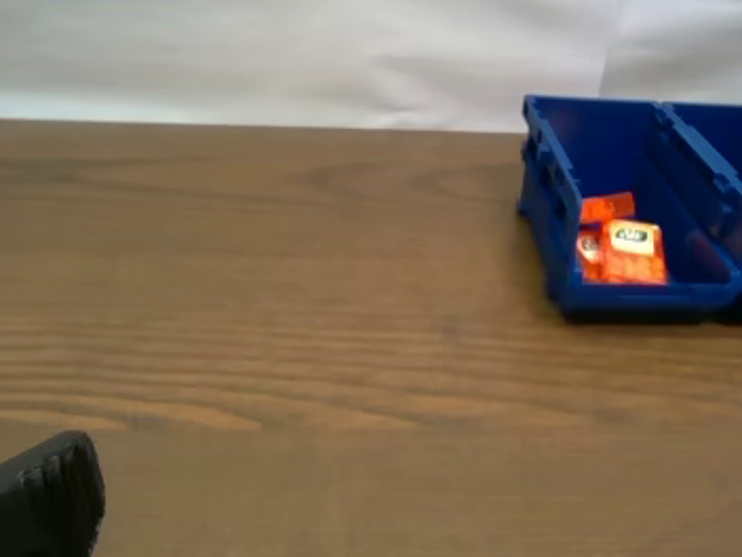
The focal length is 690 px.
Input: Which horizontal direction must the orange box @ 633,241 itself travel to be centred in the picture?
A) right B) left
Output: B
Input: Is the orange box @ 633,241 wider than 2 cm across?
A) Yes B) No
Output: A
